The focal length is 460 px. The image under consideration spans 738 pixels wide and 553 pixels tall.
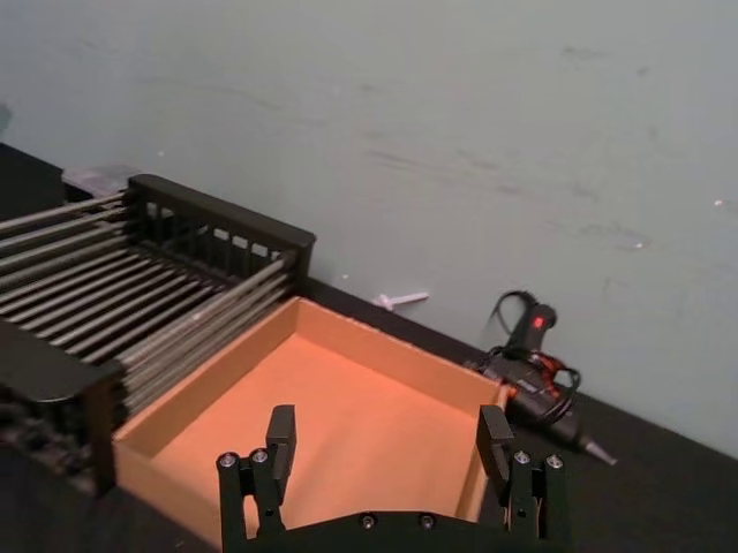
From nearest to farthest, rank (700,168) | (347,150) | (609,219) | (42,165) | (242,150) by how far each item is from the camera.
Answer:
(700,168) → (609,219) → (347,150) → (242,150) → (42,165)

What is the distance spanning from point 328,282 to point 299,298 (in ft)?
0.423

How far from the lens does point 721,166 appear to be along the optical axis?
341 millimetres

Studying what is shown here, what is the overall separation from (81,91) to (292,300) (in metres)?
0.477

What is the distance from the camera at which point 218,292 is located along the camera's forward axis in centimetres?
45.0

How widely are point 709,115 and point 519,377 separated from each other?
0.801 feet

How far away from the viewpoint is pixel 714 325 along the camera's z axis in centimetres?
38.3

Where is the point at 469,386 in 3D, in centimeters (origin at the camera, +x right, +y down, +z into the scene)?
(8.1, 8.5, 37.5)

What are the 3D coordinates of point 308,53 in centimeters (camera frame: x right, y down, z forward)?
(-6.3, -23.1, 45.3)

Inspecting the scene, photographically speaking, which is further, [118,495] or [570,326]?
[570,326]

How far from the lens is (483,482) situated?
0.276 meters

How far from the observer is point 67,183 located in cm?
53.4

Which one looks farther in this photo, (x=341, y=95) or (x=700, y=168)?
(x=341, y=95)

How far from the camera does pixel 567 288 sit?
42.5 cm

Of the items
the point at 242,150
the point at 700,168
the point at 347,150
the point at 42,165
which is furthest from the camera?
the point at 42,165

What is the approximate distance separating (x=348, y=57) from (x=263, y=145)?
0.143 meters

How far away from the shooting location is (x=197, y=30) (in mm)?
501

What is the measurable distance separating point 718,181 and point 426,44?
0.861ft

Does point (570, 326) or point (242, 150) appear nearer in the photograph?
point (570, 326)

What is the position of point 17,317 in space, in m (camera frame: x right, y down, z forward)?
(-0.282, 0.027, 0.358)

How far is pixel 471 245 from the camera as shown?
0.451 metres

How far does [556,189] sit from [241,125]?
349 mm

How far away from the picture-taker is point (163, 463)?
0.285 metres
